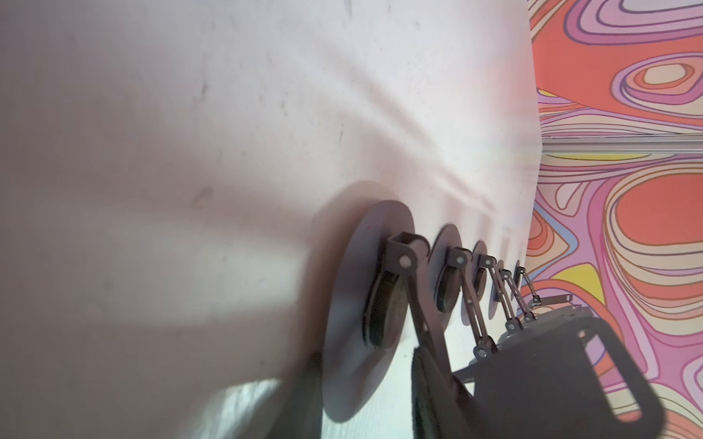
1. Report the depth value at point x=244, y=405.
3.0 in.
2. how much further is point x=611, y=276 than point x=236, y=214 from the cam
22.9 in.
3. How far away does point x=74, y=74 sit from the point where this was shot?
1.7 in.
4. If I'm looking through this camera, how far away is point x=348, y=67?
3.7 in.
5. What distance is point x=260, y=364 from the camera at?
3.1 in.
